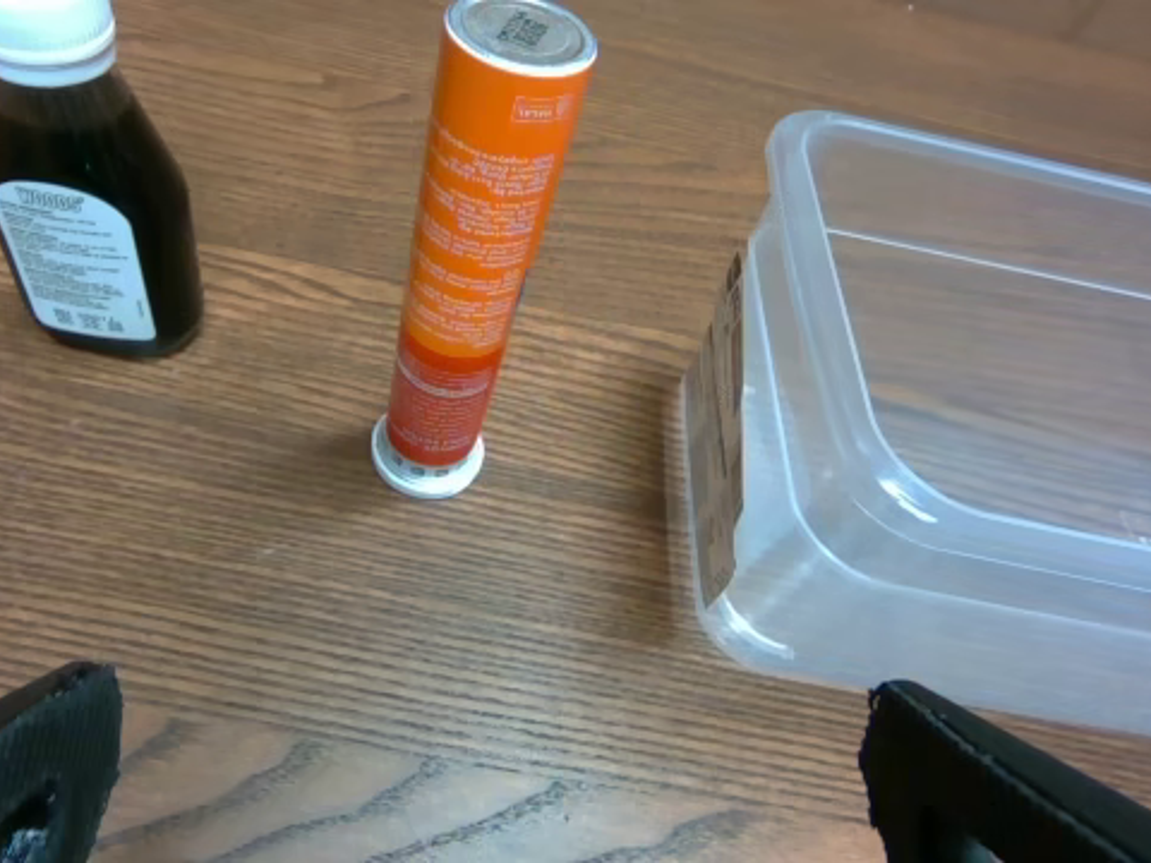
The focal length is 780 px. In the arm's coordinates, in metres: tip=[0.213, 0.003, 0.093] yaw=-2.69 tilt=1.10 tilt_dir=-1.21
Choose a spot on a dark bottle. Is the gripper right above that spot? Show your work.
Dark bottle: pixel (85, 190)
Going straight down, the gripper lands at: (395, 847)
Gap right in the picture ≈ -0.094 m
Gap up in the picture ≈ 0.131 m
Picture right, in the arm's axes = (cos(yaw), sin(yaw)) = (cos(-2.69), sin(-2.69)) = (-0.900, -0.436)
Picture up, in the arm's axes = (-sin(yaw), cos(yaw)) = (0.436, -0.900)
Move = gap right × picture right + gap up × picture up = -0.094 × (-0.900, -0.436) + 0.131 × (0.436, -0.900) = (0.142, -0.077) m
Goal = tip + move = (0.213, 0.003) + (0.142, -0.077) = (0.355, -0.074) m
Length of the move = √(0.142² + (-0.077)²) = 0.162 m
Lined up (within 0.02 m)? 0.162 ≥ 0.02, so no
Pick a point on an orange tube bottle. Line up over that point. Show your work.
Orange tube bottle: pixel (516, 46)
Going straight down, the gripper lands at: (395, 847)
Gap right in the picture ≈ -0.002 m
Gap up in the picture ≈ 0.102 m
Picture right, in the arm's axes = (cos(yaw), sin(yaw)) = (cos(-2.69), sin(-2.69)) = (-0.900, -0.436)
Picture up, in the arm's axes = (-sin(yaw), cos(yaw)) = (0.436, -0.900)
Move = gap right × picture right + gap up × picture up = -0.002 × (-0.900, -0.436) + 0.102 × (0.436, -0.900) = (0.046, -0.091) m
Goal = tip + move = (0.213, 0.003) + (0.046, -0.091) = (0.259, -0.088) m
Length of the move = √(0.046² + (-0.091)²) = 0.102 m
Lined up already (within 0.02 m)? 0.102 ≥ 0.02, so no
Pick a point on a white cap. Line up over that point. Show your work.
White cap: pixel (41, 39)
Going straight down, the gripper lands at: (395, 847)
Gap right in the picture ≈ -0.096 m
Gap up in the picture ≈ 0.134 m
Picture right, in the arm's axes = (cos(yaw), sin(yaw)) = (cos(-2.69), sin(-2.69)) = (-0.900, -0.436)
Picture up, in the arm's axes = (-sin(yaw), cos(yaw)) = (0.436, -0.900)
Move = gap right × picture right + gap up × picture up = -0.096 × (-0.900, -0.436) + 0.134 × (0.436, -0.900) = (0.145, -0.079) m
Goal = tip + move = (0.213, 0.003) + (0.145, -0.079) = (0.358, -0.076) m
Length of the move = √(0.145² + (-0.079)²) = 0.165 m
Lined up already (within 0.02 m)? 0.165 ≥ 0.02, so no
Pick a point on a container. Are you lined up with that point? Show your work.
Container: pixel (969, 384)
Going straight down, the gripper lands at: (395, 847)
Gap right in the picture ≈ 0.217 m
Gap up in the picture ≈ 0.174 m
Picture right, in the arm's axes = (cos(yaw), sin(yaw)) = (cos(-2.69), sin(-2.69)) = (-0.900, -0.436)
Picture up, in the arm's axes = (-sin(yaw), cos(yaw)) = (0.436, -0.900)
Move = gap right × picture right + gap up × picture up = 0.217 × (-0.900, -0.436) + 0.174 × (0.436, -0.900) = (-0.119, -0.251) m
Goal = tip + move = (0.213, 0.003) + (-0.119, -0.251) = (0.094, -0.248) m
Length of the move = √((-0.119)² + (-0.251)²) = 0.278 m
Lined up (within 0.02 m)? 0.278 ≥ 0.02, so no
